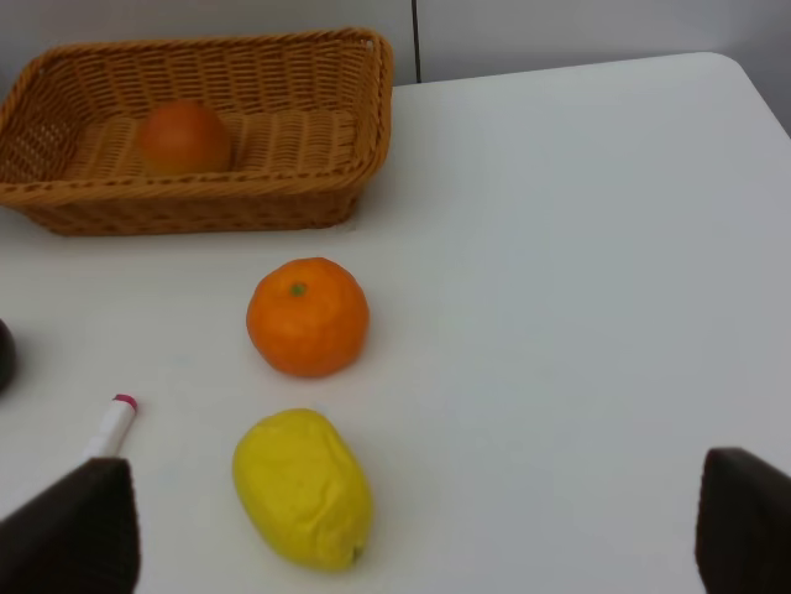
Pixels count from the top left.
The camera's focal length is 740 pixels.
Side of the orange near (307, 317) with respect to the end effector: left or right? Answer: left
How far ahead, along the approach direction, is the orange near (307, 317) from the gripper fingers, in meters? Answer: 0.282
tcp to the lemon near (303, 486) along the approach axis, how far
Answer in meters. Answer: 0.189
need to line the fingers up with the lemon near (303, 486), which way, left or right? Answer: left
